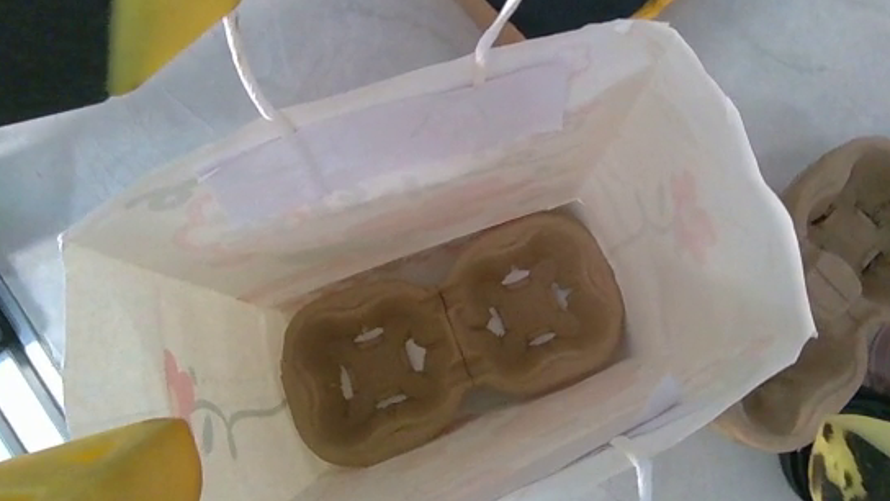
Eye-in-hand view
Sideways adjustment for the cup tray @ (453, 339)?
29 millimeters left.

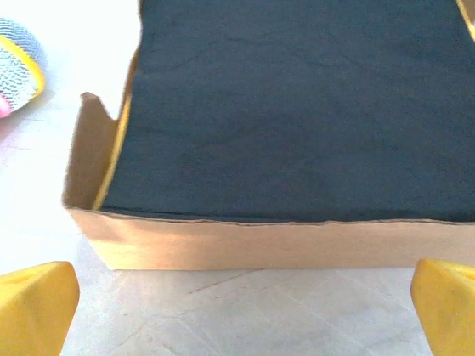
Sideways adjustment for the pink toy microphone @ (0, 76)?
124 millimeters left.

